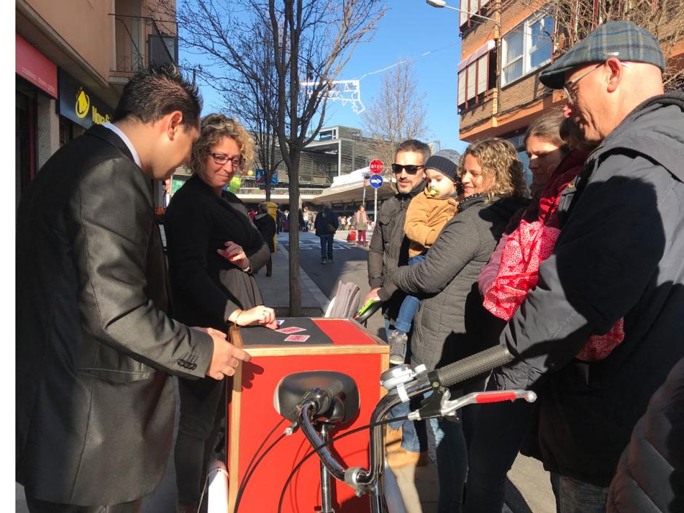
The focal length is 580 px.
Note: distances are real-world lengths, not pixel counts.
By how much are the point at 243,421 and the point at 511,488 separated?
6.64 ft

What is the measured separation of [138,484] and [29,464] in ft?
1.02

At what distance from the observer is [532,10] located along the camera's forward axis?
42.4ft

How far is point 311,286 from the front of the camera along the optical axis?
1276cm

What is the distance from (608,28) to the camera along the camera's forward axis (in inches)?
67.7

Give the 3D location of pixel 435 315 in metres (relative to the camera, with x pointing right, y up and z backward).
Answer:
(0.45, -0.29, -2.82)

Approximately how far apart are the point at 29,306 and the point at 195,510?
4.37ft

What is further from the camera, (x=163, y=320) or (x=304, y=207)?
(x=304, y=207)

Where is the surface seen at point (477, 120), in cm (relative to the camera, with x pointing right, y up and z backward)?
(496, 497, -2124)

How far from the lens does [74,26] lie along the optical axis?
9.48m

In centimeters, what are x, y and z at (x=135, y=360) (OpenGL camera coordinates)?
(-61, -30, -173)

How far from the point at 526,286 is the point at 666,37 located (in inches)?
297

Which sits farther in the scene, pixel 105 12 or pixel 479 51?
pixel 479 51

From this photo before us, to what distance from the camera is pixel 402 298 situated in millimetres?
3726

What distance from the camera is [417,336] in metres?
2.92

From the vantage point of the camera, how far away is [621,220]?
55.6 inches

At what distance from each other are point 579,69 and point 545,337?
86cm

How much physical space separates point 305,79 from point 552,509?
271 inches

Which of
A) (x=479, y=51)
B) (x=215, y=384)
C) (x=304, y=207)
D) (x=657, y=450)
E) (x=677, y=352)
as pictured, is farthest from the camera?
(x=304, y=207)

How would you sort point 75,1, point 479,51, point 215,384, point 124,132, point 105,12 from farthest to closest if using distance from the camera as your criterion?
point 479,51 → point 105,12 → point 75,1 → point 215,384 → point 124,132

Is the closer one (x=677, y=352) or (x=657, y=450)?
(x=657, y=450)

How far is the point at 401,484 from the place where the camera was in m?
3.45

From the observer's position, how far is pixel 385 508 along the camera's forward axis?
1.71 metres
